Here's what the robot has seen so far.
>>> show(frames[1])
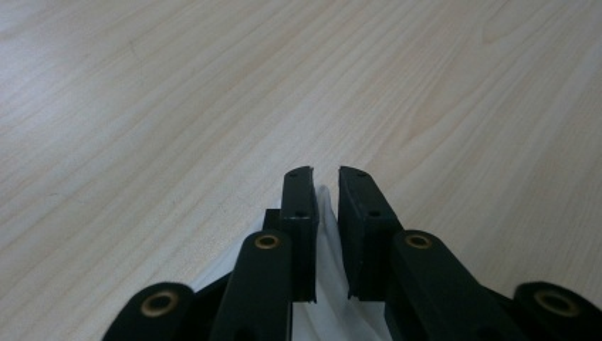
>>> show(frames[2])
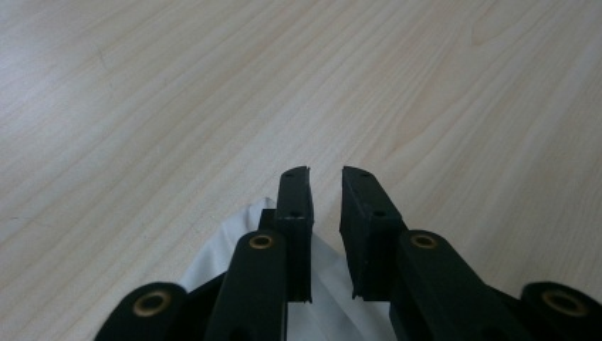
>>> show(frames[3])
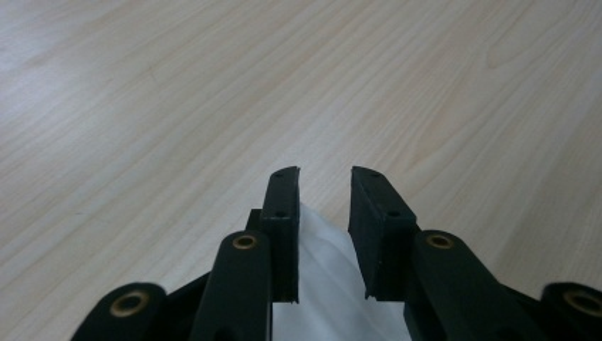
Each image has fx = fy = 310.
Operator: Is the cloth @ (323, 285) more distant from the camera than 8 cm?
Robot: yes
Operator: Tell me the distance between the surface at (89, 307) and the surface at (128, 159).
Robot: about 7.6 cm
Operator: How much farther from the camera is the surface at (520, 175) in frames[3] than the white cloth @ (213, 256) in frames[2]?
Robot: 4.5 cm
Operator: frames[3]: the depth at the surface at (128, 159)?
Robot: about 17.3 cm
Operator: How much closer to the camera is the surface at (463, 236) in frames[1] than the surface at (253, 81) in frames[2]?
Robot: 2.3 cm
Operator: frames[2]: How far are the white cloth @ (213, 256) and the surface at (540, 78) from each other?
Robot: about 20.9 cm
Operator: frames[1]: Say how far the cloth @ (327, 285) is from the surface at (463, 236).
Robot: about 8.1 cm
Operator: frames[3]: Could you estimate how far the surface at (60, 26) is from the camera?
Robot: about 21.0 cm
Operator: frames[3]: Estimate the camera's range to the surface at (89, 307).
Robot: about 14.3 cm
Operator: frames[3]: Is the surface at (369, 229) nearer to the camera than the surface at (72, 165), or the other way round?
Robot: the surface at (369, 229)
